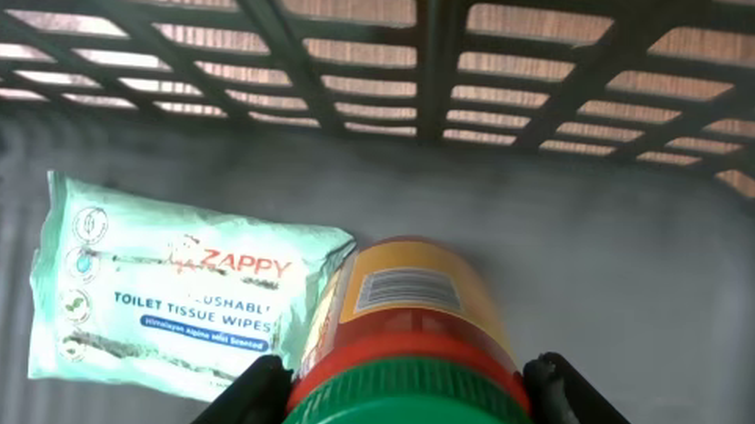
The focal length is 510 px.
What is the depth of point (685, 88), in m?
0.114
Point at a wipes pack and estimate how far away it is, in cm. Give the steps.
Position in the image: (178, 286)
Endpoints: (165, 391), (201, 209)
Size in pixels = √((201 − 165)² + (391 − 209)²) = 186 px
Physical size ≈ 6.9 cm
Depth = focal length × physical size / size in pixels = 510 × 6.9 / 186 = 18.9 cm
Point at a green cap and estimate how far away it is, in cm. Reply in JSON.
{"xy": [407, 421], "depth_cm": 5.6}
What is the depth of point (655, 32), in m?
0.089
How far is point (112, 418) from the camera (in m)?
0.216
